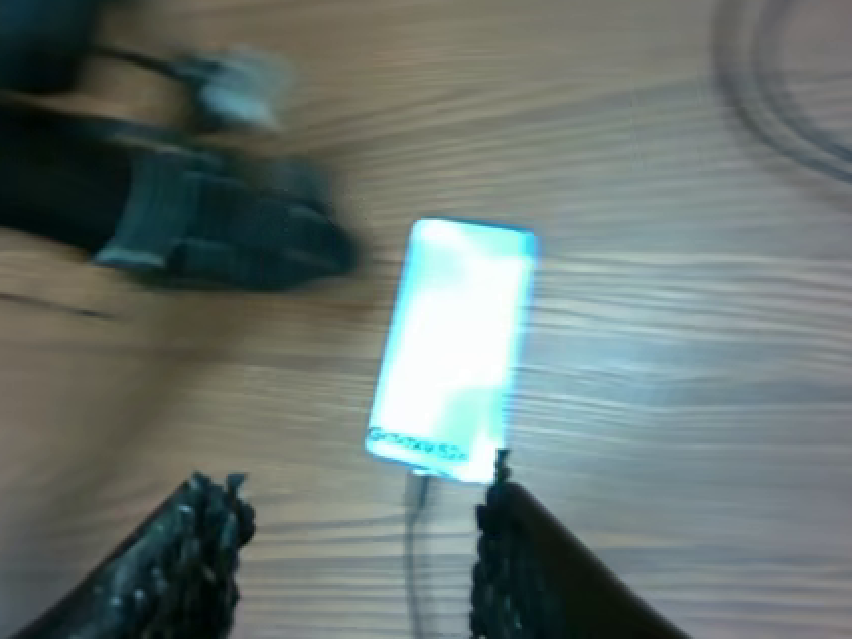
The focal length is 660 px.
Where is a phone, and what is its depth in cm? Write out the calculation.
Location: (438, 420)
Edge pixels: (428, 473), (482, 225)
Size in the image = √((482 - 428)² + (473 - 225)²) = 254 px
Actual size ≈ 16.0 cm
Depth = focal length · actual size / size in the image = 660 · 16.0 / 254 = 41.6 cm
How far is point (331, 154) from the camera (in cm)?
47.6
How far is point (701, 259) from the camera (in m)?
0.387
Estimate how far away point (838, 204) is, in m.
0.374
